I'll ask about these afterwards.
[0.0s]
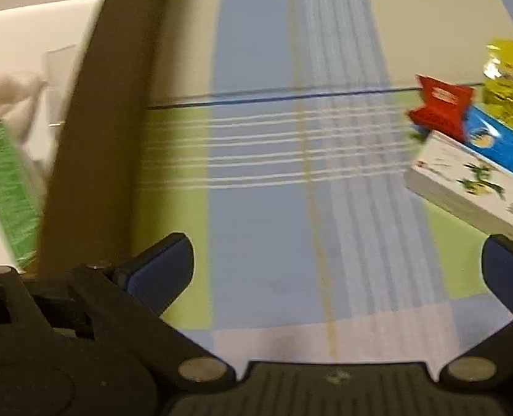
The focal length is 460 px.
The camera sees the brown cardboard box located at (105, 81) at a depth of 25.6 cm.
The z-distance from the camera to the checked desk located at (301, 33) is 38.1 cm.
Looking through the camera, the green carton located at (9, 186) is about 25.9 cm away.
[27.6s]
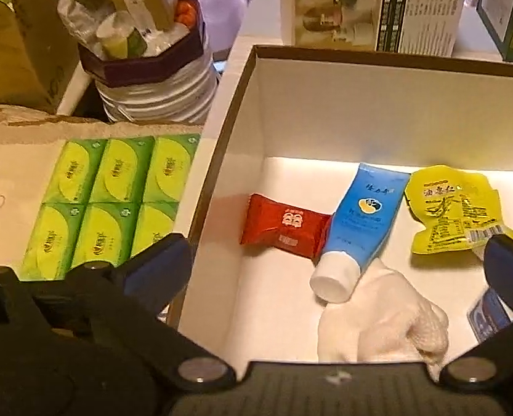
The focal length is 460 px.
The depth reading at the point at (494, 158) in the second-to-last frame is 29.7 cm.
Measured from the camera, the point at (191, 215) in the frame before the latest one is 31.0 cm away.
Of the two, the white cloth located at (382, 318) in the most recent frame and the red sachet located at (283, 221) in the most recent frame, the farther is the red sachet.
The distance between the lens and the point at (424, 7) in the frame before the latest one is 38.9 cm.
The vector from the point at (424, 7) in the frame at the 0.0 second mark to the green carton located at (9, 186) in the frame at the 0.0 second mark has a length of 38.9 cm.
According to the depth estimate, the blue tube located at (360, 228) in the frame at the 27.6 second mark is 32.3 cm from the camera.
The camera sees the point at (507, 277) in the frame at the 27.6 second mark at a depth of 11.1 cm.
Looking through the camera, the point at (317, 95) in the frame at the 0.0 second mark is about 34.9 cm away.
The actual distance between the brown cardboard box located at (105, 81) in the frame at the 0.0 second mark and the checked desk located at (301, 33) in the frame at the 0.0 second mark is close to 19.9 cm.
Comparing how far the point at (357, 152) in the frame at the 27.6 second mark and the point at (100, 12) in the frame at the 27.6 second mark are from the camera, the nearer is the point at (357, 152) in the frame at the 27.6 second mark.
